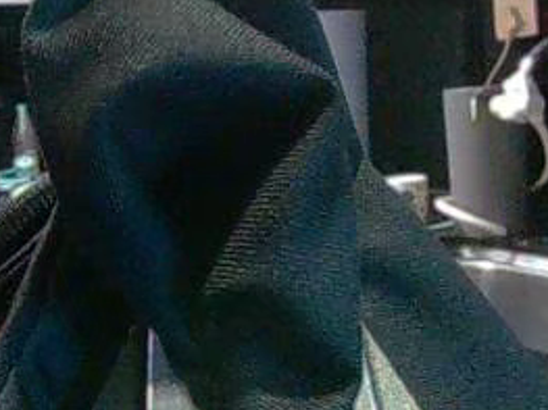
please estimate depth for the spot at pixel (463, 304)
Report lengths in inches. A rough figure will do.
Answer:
4
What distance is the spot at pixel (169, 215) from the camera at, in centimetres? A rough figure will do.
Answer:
8
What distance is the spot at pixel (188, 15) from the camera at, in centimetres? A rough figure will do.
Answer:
8
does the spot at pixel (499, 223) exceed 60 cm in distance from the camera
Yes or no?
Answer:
yes
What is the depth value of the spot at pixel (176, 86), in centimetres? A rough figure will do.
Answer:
8
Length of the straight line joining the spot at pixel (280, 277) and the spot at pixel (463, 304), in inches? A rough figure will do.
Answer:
1
